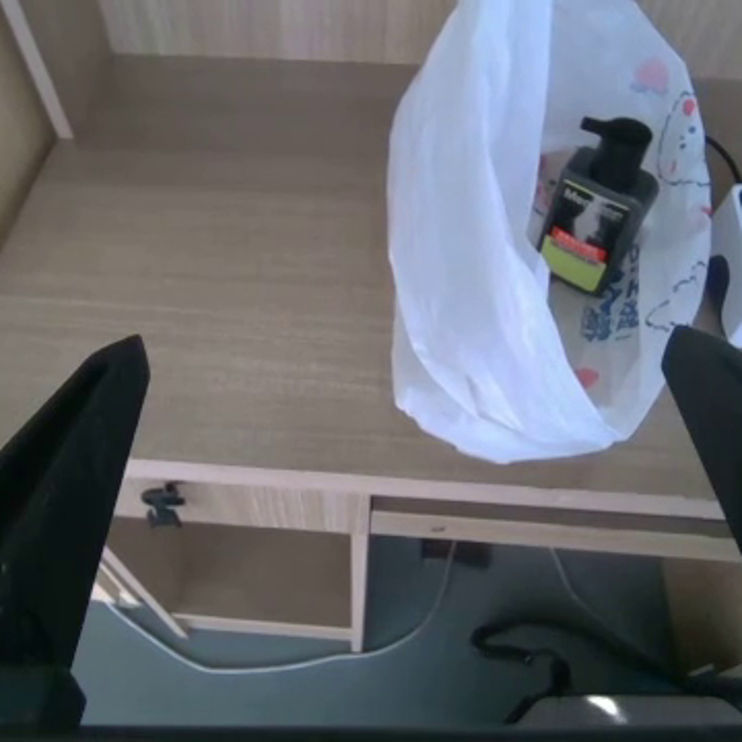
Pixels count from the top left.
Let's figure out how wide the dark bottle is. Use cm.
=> 5.9
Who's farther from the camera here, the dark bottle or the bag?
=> dark bottle
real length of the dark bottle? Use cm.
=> 12.7
